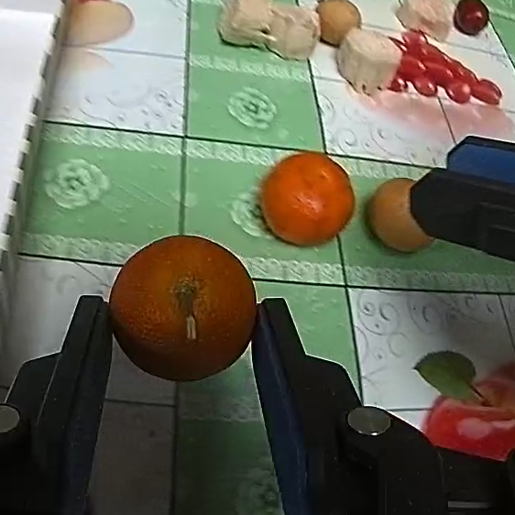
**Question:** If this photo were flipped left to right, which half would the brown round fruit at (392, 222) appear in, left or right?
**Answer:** left

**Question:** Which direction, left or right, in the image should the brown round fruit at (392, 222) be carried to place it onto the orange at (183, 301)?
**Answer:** left

